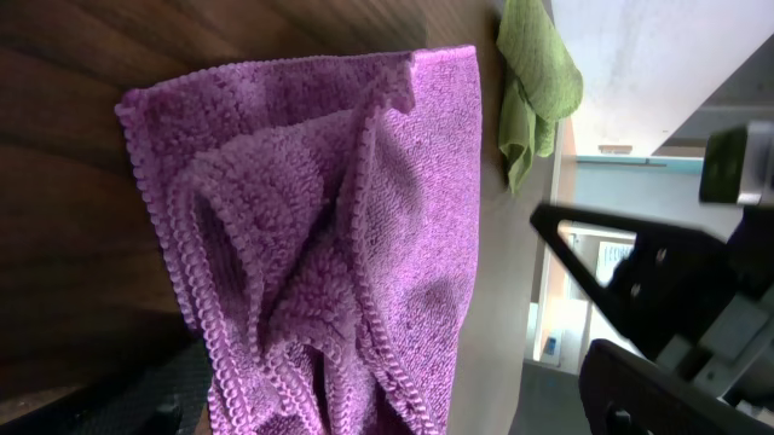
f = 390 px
Relative move from jaws to the green cloth at pixel (544, 80) (metres)? No need to be exact. Format: JSON Positive means right and up and forward.
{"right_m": 0.15, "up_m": 0.03, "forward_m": 0.32}
